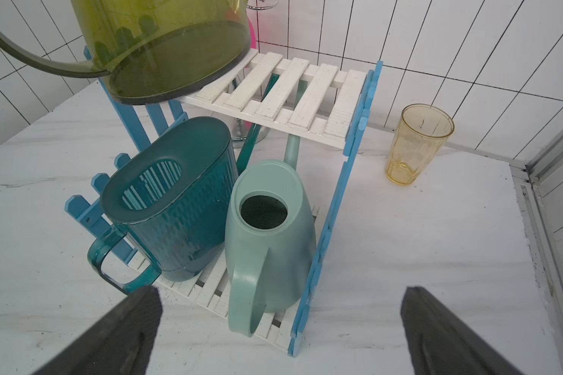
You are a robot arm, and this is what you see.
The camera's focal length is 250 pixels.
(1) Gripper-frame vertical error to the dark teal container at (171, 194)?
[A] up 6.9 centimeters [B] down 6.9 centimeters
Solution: [B] down 6.9 centimeters
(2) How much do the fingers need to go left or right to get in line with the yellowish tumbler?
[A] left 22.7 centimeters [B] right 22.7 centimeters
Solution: [B] right 22.7 centimeters
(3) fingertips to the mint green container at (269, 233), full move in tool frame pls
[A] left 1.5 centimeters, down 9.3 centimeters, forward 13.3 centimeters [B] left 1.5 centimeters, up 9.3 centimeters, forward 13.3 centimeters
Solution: [A] left 1.5 centimeters, down 9.3 centimeters, forward 13.3 centimeters
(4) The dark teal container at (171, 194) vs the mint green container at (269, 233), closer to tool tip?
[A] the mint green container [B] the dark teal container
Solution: [A] the mint green container
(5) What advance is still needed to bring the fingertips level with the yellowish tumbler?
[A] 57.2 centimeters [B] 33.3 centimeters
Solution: [B] 33.3 centimeters
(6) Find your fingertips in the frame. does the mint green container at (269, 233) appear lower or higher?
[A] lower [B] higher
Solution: [B] higher
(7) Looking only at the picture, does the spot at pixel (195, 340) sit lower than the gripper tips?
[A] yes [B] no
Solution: [A] yes
